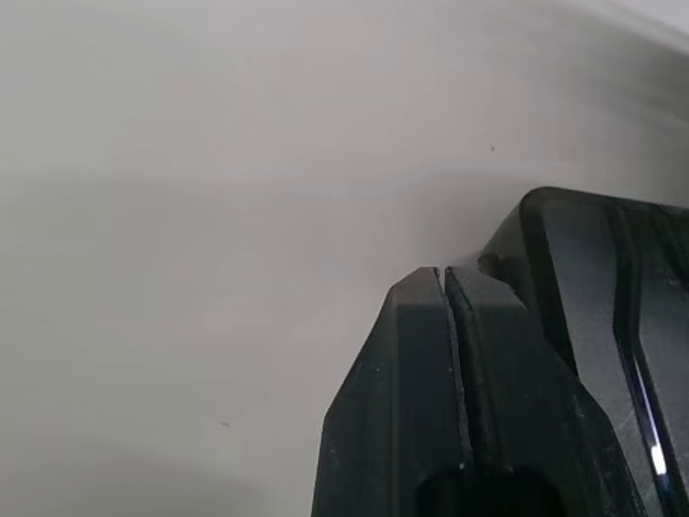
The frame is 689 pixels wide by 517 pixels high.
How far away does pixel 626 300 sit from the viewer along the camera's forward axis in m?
0.148

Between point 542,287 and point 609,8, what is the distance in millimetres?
201

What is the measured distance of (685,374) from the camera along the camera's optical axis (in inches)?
5.53

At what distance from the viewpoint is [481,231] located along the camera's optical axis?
18.2 cm

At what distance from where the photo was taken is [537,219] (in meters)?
0.156

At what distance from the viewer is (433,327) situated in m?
0.069

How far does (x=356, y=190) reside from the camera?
175 millimetres

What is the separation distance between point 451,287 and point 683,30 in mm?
288

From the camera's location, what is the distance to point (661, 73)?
25.8 centimetres

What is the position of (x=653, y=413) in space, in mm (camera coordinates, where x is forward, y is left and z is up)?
(132, -71, -36)

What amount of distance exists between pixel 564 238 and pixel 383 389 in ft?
0.352

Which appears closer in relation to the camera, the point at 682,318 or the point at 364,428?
the point at 364,428

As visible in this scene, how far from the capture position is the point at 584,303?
0.473ft

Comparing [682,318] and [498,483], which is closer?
[498,483]

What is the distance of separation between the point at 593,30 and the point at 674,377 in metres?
0.185

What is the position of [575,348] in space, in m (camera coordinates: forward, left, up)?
(0.137, -0.054, -0.021)

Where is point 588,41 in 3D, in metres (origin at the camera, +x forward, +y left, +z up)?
(0.255, -0.109, 0.098)

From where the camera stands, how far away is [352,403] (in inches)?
2.56

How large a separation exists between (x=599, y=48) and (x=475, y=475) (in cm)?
25.0

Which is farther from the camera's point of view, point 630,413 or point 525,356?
point 630,413
